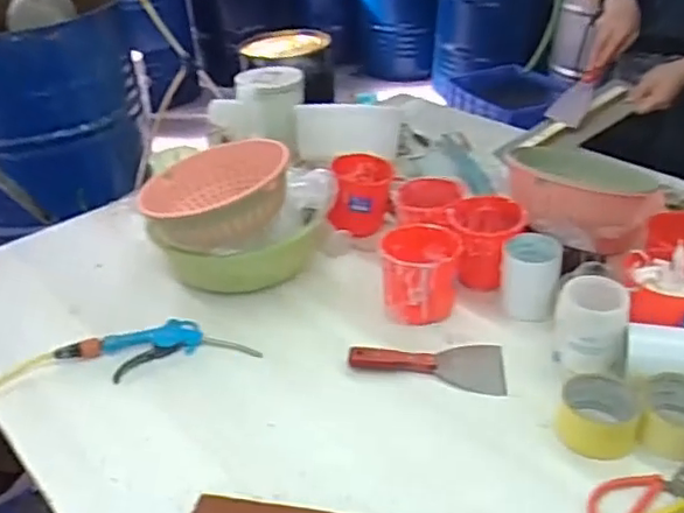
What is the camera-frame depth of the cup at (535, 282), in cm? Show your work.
Edge pixels: (531, 232), (531, 321)
Physical size across the line of sight ~ 13.2 cm
Apparent size = 321 - 232 = 89 px
Focal length ~ 700 px
Depth = focal length * physical size / apparent size = 700 * 13.2 / 89 = 103.8 cm
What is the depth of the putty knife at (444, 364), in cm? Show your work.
Edge pixels: (349, 365), (504, 366)
Physical size across the line of sight ~ 21.3 cm
Apparent size = sqrt((504 - 349)**2 + (366 - 365)**2) = 155 px
Depth = focal length * physical size / apparent size = 700 * 21.3 / 155 = 96.2 cm
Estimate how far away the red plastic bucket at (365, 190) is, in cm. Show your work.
Edge pixels: (361, 152), (361, 237)
Physical size across the line of sight ~ 15.2 cm
Apparent size = 237 - 152 = 85 px
Depth = focal length * physical size / apparent size = 700 * 15.2 / 85 = 125.2 cm
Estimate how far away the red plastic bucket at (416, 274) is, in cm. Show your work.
Edge pixels: (421, 223), (421, 325)
Physical size across the line of sight ~ 15.1 cm
Apparent size = 325 - 223 = 102 px
Depth = focal length * physical size / apparent size = 700 * 15.1 / 102 = 103.6 cm
